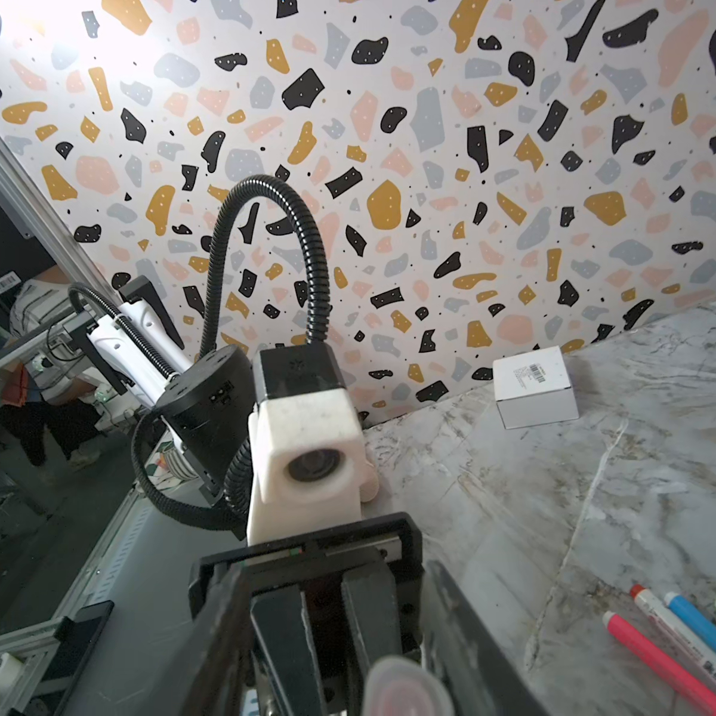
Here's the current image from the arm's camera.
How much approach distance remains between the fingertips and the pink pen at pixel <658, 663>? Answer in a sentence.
The approach depth from the fingertips to the pink pen at pixel <658, 663> is about 11.2 cm.
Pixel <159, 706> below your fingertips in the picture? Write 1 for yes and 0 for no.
1.
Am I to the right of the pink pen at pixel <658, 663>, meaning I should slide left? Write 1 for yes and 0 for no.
0
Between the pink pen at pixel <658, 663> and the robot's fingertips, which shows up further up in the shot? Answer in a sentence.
The robot's fingertips are further up in the shot.
